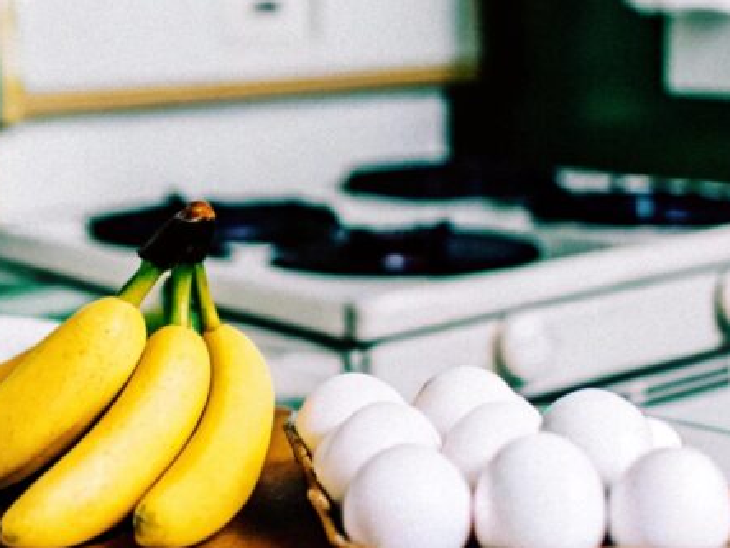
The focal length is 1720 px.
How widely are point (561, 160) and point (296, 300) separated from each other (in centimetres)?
100

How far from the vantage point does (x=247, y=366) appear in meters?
1.04

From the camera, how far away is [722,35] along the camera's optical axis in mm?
2212

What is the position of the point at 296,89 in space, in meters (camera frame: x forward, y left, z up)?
(2.18, 0.09, 0.24)

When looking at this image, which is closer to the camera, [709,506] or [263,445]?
[709,506]

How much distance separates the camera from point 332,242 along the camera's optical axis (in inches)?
69.8

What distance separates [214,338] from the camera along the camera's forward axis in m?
1.06

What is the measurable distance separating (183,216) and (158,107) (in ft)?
3.55

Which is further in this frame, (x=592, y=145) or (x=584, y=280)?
(x=592, y=145)

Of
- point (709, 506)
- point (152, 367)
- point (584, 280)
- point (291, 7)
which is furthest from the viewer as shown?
point (291, 7)

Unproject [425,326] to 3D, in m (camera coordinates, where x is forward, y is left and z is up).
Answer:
(1.55, -0.05, -0.05)

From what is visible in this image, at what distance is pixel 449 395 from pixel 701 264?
0.89 meters

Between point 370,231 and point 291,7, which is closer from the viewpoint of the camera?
point 370,231

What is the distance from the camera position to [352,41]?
2.24 m

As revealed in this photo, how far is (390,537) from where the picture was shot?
0.84 meters

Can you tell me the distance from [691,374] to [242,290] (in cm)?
53

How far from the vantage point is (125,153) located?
204cm

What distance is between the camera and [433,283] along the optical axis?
1575 mm

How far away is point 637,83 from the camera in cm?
235

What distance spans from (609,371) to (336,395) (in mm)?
783

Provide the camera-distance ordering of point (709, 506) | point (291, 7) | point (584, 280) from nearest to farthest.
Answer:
point (709, 506), point (584, 280), point (291, 7)

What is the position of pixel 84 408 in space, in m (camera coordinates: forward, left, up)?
(1.00, 0.16, -0.08)

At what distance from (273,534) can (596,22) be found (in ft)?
5.01
